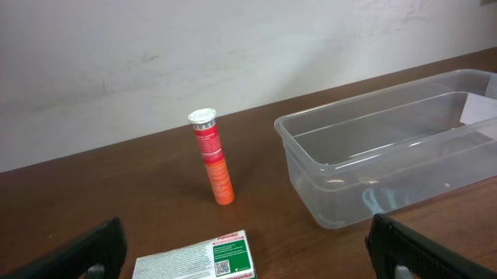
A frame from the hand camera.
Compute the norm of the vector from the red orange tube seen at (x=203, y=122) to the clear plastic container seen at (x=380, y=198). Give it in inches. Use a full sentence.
The clear plastic container seen at (x=380, y=198) lies at a distance from the red orange tube seen at (x=203, y=122) of about 8.3 in.
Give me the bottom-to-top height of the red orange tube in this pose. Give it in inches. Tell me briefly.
The red orange tube rises 5.4 in from the table.
